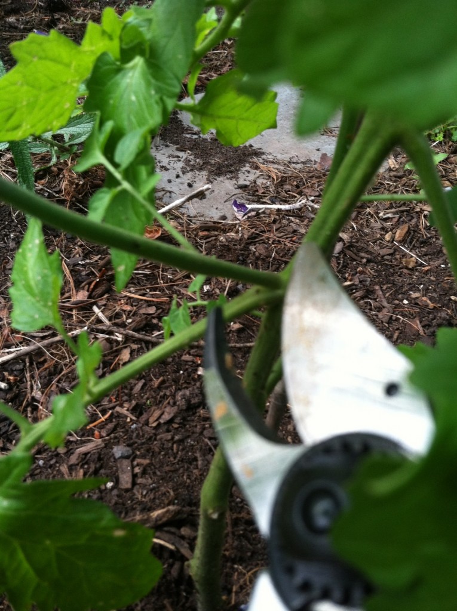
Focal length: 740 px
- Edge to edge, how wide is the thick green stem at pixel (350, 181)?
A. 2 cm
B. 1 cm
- B
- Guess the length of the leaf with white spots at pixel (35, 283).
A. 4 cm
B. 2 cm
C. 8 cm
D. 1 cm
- A
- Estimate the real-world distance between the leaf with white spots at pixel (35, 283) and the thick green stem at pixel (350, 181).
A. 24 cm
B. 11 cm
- B
